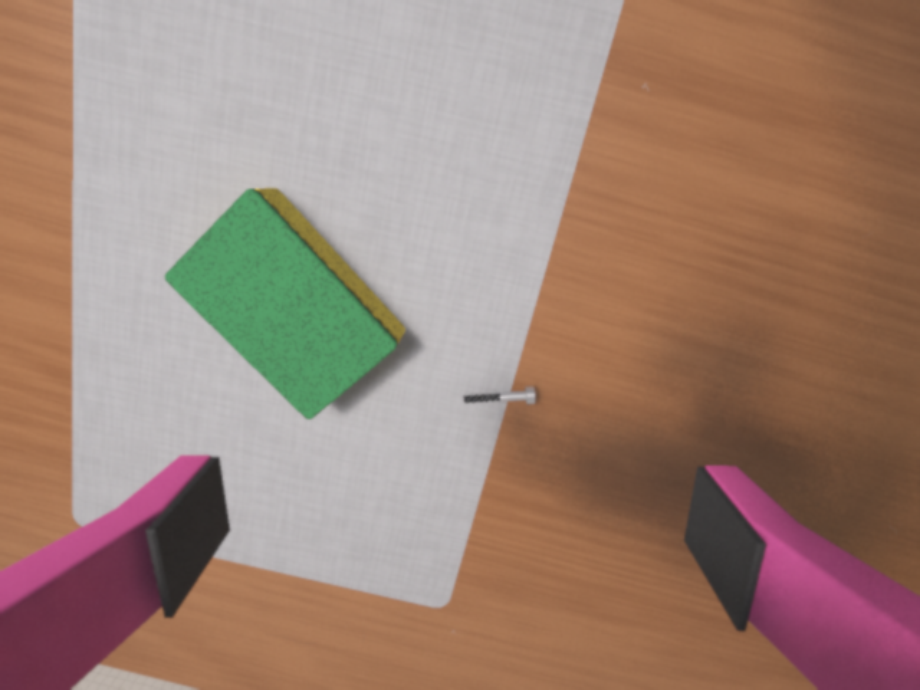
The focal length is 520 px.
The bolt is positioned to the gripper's right.
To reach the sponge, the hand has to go left.
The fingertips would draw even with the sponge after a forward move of 178mm.
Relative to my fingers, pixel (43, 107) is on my left.
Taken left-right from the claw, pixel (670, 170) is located 114mm to the right.
